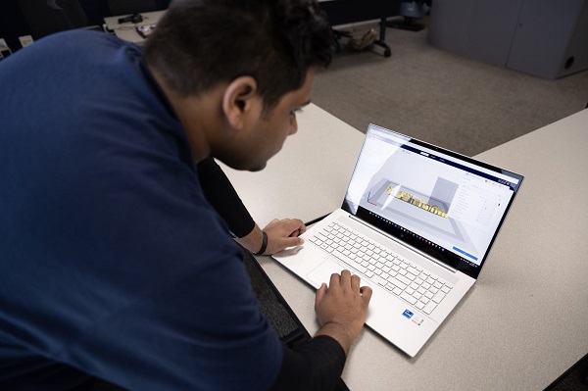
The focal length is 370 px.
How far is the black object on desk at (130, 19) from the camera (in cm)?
287.7
